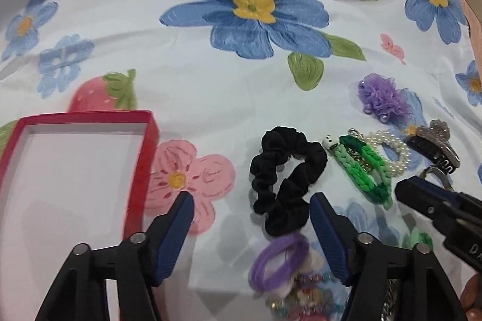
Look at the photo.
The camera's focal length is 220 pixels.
**A robot computes the horizontal offset from the purple flower clip located at 378,95 to the black scrunchie located at 287,209 in image pixels, with x increasing rightward. Is that offset negative or positive?**
Negative.

**If the photo were rotated 180 degrees, which side of the purple flower clip located at 378,95 would the black scrunchie located at 287,209 be on, right or left?**
Right.

